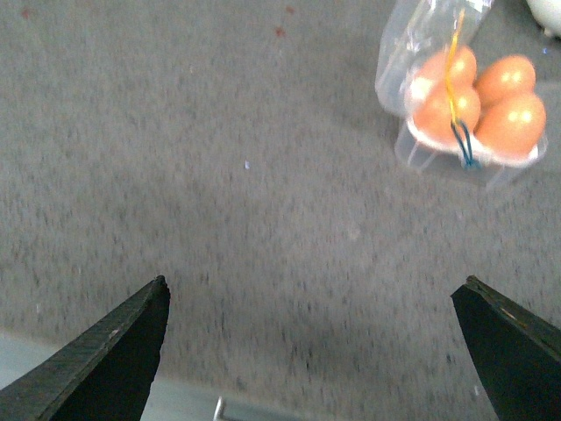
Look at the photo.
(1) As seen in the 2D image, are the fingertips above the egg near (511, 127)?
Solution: no
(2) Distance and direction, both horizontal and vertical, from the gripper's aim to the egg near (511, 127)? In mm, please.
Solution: right 147 / up 4
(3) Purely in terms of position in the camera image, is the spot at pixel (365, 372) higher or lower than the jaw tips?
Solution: lower
